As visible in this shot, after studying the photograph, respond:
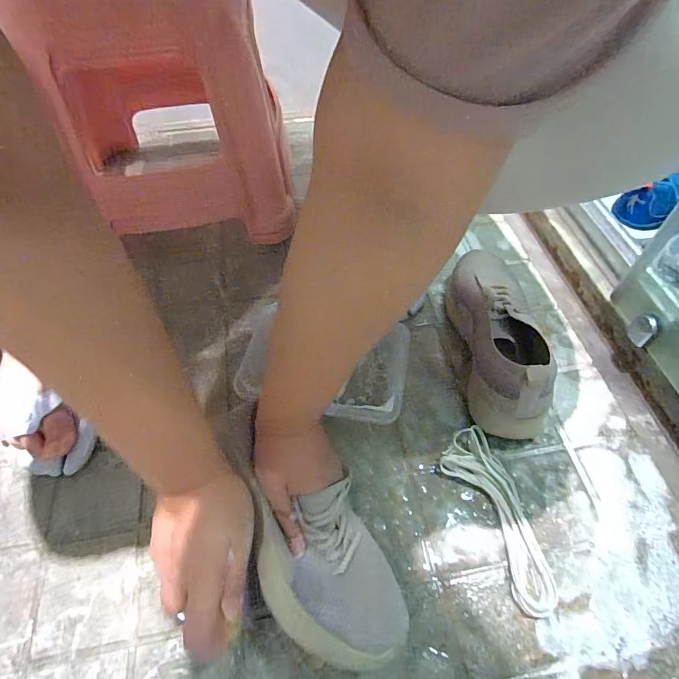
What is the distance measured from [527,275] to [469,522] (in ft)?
1.175

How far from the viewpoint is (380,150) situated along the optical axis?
233 millimetres

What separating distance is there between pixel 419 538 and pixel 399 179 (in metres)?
0.349

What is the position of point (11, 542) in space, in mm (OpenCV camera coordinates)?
(-325, 202, 432)

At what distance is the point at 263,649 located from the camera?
0.380 meters

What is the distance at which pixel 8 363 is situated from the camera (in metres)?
0.485

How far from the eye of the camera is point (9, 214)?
23.4 centimetres

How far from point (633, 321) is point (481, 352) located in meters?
0.205

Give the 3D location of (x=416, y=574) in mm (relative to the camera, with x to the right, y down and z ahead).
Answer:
(73, 224, 416)

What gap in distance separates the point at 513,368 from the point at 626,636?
9.86 inches

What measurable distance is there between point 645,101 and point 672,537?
0.405 meters

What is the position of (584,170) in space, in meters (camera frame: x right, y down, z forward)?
(0.168, -0.116, 0.299)

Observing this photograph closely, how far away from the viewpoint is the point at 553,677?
1.209 ft

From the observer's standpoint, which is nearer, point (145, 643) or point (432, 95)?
point (432, 95)

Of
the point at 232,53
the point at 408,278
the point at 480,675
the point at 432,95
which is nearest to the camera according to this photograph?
the point at 432,95

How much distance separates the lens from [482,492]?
453 mm

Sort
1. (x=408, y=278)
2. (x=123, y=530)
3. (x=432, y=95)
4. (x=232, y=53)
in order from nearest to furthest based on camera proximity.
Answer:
1. (x=432, y=95)
2. (x=408, y=278)
3. (x=123, y=530)
4. (x=232, y=53)

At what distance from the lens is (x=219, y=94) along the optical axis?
1.669ft

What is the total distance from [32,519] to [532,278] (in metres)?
0.675

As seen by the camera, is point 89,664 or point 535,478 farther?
point 535,478

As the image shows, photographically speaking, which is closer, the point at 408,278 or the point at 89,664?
the point at 408,278

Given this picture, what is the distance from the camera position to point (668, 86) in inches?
9.81

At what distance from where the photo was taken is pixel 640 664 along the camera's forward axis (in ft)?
1.226
